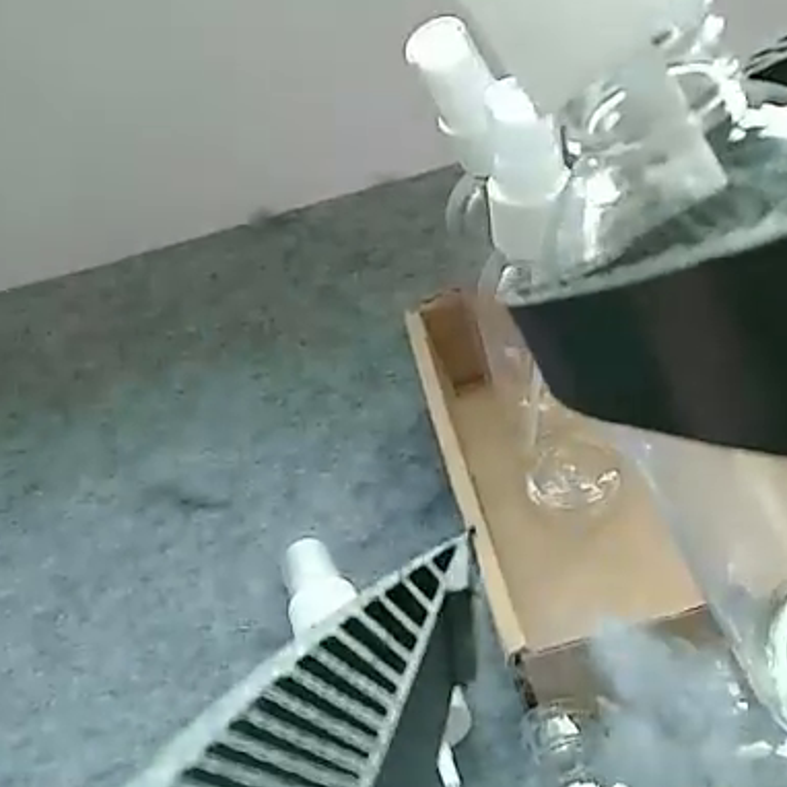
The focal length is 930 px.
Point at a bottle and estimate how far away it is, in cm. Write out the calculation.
Location: (456, 77)
Edges: (438, 16), (489, 237)
Size in the image = sqrt((489 - 438)**2 + (237 - 16)**2) = 227 px
Real size ~ 6.2 cm
Distance = focal length * real size / size in the image = 930 * 6.2 / 227 = 25.4 cm
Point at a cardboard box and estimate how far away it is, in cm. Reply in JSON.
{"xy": [557, 575], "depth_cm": 29.0}
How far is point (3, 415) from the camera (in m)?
0.398
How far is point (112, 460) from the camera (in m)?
0.366
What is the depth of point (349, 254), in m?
0.438
